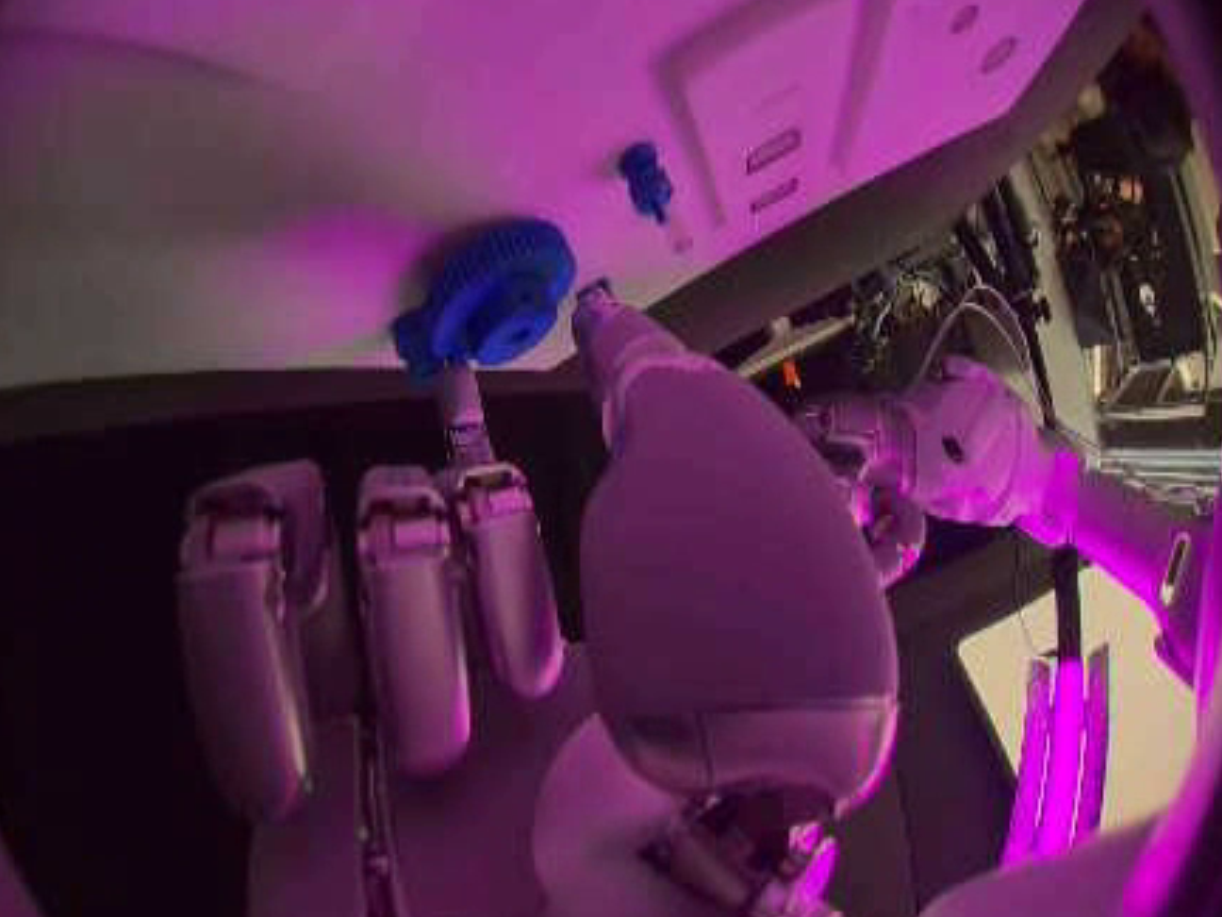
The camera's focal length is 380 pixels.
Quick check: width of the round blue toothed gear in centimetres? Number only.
4.2
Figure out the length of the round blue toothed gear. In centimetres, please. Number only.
7.4
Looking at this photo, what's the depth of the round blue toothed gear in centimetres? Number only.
12.6
